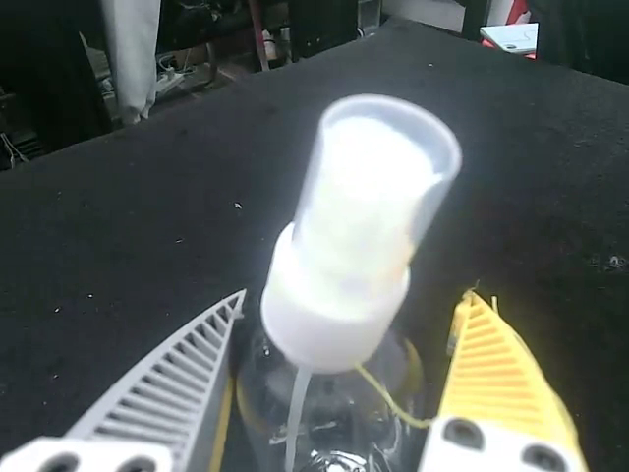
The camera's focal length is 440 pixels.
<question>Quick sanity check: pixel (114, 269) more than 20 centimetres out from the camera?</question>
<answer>Yes.</answer>
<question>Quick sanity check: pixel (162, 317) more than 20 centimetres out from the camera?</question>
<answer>Yes.</answer>
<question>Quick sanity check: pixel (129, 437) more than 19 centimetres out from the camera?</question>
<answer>No.</answer>
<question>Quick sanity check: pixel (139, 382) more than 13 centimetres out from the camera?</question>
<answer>No.</answer>
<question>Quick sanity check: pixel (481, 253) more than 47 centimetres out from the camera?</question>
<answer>No.</answer>
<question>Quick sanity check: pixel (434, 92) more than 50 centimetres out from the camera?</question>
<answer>No.</answer>
